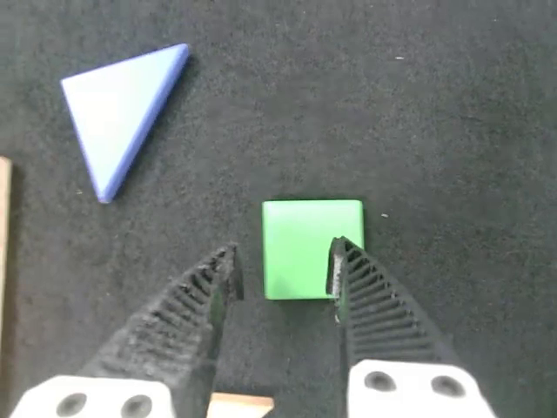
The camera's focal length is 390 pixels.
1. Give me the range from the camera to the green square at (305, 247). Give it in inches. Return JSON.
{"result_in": 5.6}
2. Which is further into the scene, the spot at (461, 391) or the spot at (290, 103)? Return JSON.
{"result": "spot at (290, 103)"}
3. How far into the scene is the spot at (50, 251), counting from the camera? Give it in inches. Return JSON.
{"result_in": 5.9}
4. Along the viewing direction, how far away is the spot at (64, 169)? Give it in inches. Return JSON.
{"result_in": 6.0}
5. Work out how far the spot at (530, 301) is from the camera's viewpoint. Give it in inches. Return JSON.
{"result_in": 5.9}
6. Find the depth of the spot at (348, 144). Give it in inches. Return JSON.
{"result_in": 6.1}
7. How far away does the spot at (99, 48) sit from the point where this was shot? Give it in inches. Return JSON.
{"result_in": 6.2}
